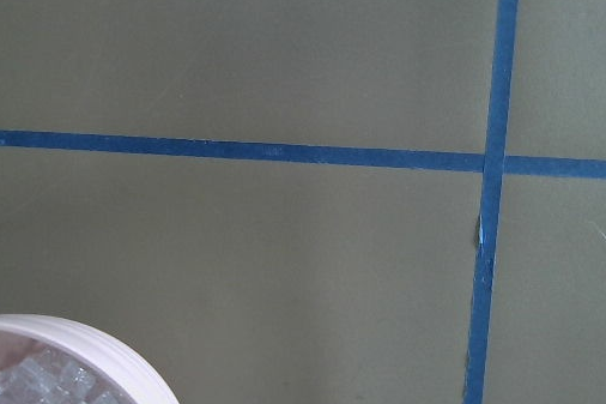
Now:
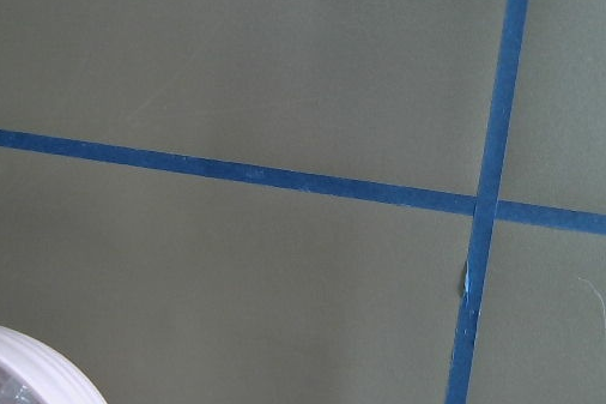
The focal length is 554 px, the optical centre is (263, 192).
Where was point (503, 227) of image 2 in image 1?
[511, 180]
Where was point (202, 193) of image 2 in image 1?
[226, 174]
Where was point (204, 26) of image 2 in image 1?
[211, 13]
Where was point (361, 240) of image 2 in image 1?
[379, 204]
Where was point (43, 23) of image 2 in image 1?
[53, 23]
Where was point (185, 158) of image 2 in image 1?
[205, 143]
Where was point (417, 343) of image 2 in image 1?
[439, 294]
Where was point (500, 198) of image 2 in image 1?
[506, 153]
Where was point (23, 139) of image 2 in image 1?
[47, 138]
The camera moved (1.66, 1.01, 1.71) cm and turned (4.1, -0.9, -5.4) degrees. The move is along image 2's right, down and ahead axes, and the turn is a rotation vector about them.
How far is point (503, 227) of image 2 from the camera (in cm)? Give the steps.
Same point in image 1: (511, 180)
Lens distortion: small
Without the rotation = (511, 180) rotated by (-4.1, 0.9, 5.4) degrees = (520, 244)
Disparity in x = 520 - 503 = 17 px
Pixels from centre = 520 - 263 = 257 px
Depth = (focal length * move right - pixels from centre * move ahead) / disparity = (554 * 1.66 - 257 * 1.71) / 17 = (919.64 - 439.47) / 17 = 480.17 / 17 = 28.2 cm
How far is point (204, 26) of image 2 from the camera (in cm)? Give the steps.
Same point in image 1: (211, 13)
Lens distortion: small
Without the rotation = (211, 13) rotated by (-4.1, 0.9, 5.4) degrees = (236, 52)
Disparity in x = 236 - 204 = 32 px
Pixels from centre = 236 - 263 = -27 px
Depth = (focal length * move right - pixels from centre * move ahead) / disparity = (554 * 1.66 - (-27) * 1.71) / 32 = (919.64 - (-46.17)) / 32 = 965.81 / 32 = 30.2 cm
